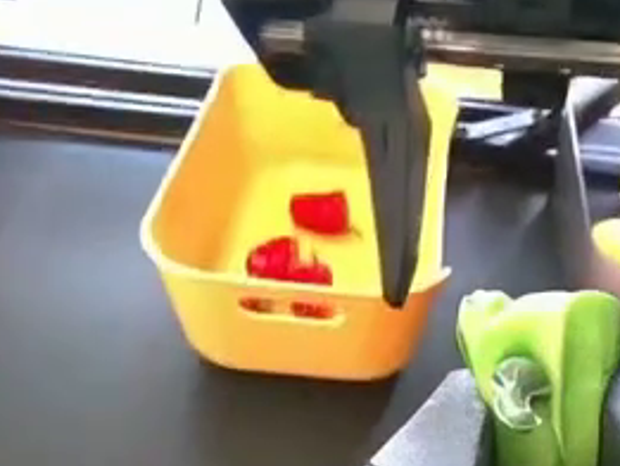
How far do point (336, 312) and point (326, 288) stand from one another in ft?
0.067

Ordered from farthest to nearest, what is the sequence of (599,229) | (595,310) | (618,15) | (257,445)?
(599,229), (257,445), (618,15), (595,310)

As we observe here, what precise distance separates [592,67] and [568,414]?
147 millimetres

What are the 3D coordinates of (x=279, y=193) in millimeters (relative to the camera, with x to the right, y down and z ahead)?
(-17, -24, 505)

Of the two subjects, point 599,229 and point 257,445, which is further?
point 599,229

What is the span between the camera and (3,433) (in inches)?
14.90

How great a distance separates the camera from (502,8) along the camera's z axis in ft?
0.681

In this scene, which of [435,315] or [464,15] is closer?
[464,15]

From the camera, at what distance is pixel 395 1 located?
21.4 centimetres

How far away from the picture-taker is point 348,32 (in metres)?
0.220

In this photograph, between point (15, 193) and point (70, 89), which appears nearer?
point (15, 193)

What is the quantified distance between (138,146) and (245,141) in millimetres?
88

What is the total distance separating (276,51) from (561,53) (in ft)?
0.276

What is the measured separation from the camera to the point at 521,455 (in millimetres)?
90

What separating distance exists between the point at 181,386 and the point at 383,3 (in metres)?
0.243

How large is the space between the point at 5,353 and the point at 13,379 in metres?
0.019

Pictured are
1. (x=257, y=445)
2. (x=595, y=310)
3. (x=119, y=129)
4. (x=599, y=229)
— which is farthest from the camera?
(x=119, y=129)

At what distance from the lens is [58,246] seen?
476 millimetres

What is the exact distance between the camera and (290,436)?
0.373 meters

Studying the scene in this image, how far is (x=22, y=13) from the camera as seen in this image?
0.665 metres

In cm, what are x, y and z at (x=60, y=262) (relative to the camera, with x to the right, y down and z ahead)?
(-13.5, 1.7, 46.6)

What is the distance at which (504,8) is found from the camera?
0.207 m

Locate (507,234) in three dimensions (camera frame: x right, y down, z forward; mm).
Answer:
(129, 1, 489)
